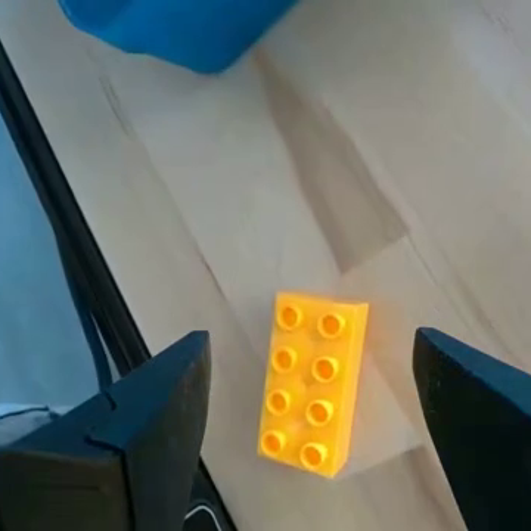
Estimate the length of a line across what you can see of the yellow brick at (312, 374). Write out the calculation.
True span: about 6.2 cm
Endpoints: (299, 468), (323, 300)
Span in pixels = sqrt((323 - 299)^2 + (468 - 300)^2) = 170 px
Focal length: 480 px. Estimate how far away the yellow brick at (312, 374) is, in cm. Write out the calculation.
Distance = focal length * true span / span in pixels = 480 * 6.2 / 170 = 17.5 cm
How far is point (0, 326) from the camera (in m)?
0.273
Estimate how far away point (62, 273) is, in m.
0.251
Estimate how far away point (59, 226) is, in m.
0.253
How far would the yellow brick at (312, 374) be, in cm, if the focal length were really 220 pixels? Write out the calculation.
Distance = focal length * true span / span in pixels = 220 * 6.2 / 170 = 8.0 cm
